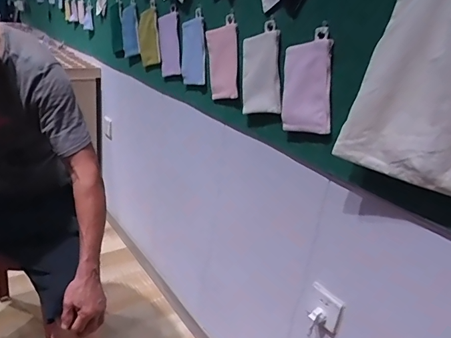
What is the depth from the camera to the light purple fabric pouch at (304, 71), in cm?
85.0
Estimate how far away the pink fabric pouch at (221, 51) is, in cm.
107.6
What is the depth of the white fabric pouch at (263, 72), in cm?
95.7
